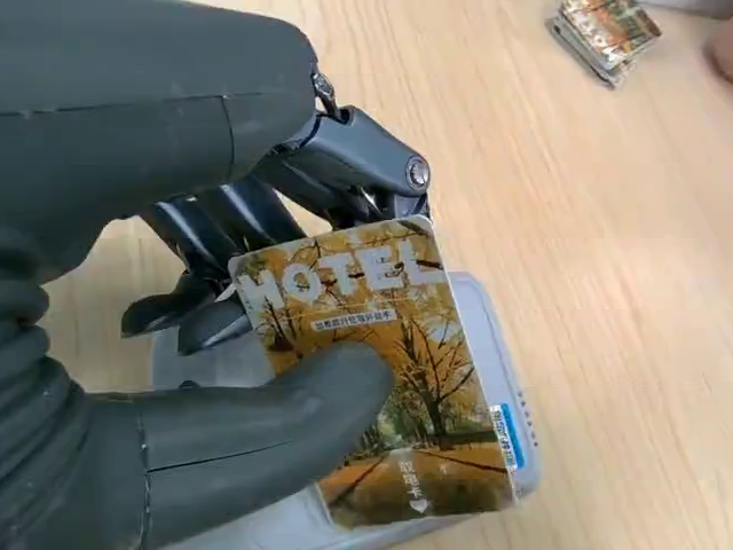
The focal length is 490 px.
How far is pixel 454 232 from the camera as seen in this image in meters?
0.279

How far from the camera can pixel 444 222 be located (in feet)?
0.917

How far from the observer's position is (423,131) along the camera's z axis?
301mm

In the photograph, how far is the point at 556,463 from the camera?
24.5 cm

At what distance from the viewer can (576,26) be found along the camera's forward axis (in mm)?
368

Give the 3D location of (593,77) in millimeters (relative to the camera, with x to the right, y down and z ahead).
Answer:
(180, -157, 379)

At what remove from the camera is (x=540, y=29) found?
1.239 ft

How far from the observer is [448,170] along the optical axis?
29.5 cm

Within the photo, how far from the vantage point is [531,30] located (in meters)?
0.374

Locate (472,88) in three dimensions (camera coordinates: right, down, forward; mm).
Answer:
(72, -126, 329)

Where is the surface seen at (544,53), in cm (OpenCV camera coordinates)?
(13.7, -17.0, 36.9)

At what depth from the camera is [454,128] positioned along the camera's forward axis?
309mm
